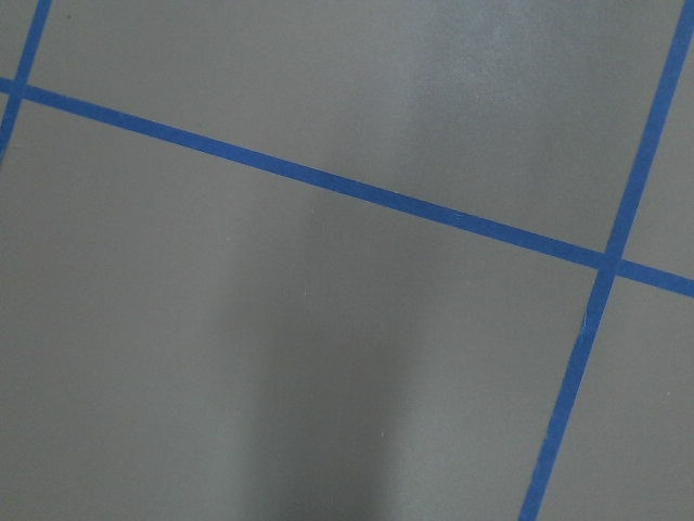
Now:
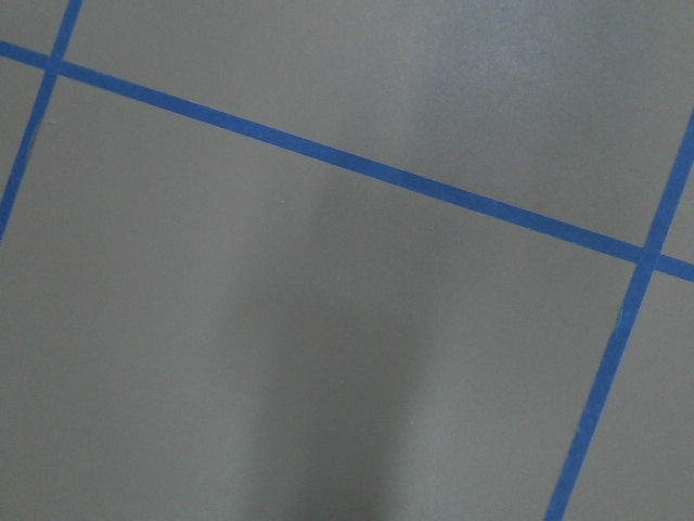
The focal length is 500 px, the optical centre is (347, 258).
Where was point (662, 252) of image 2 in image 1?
[622, 257]
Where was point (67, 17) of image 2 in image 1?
[30, 42]
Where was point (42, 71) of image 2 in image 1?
[7, 95]
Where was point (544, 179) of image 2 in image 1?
[505, 189]
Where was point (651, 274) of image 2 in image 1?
[612, 279]
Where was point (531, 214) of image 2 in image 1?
[494, 224]
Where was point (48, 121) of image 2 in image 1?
[14, 145]
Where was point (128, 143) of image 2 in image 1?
[94, 165]
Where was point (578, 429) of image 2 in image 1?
[547, 435]
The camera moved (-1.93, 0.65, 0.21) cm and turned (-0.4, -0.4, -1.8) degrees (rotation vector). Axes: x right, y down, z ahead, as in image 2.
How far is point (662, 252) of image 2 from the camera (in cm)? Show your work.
Same point in image 1: (622, 257)
Lens distortion: small
Corrected for the turn = (622, 257) rotated by (0.4, 0.4, 1.8) degrees = (627, 262)
Shift in x = 627 − 662 = -35 px
Pixels from centre = 627 − 347 = 280 px
Depth = (focal length × move right − pixels from centre × move ahead) ÷ shift = (500 × (-1.93) − 280 × 0.21) ÷ (-35) = (-965 − 58.8) ÷ (-35) = -1023.8 ÷ (-35) = 29.3 cm
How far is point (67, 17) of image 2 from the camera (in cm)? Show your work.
Same point in image 1: (30, 42)
Lens distortion: small
Corrected for the turn = (30, 42) rotated by (0.4, 0.4, 1.8) degrees = (41, 29)
Shift in x = 41 − 67 = -26 px
Pixels from centre = 41 − 347 = -306 px
Depth = (focal length × move right − pixels from centre × move ahead) ÷ shift = (500 × (-1.93) − (-306) × 0.21) ÷ (-26) = (-965 − (-64.26)) ÷ (-26) = -900.74 ÷ (-26) = 34.6 cm
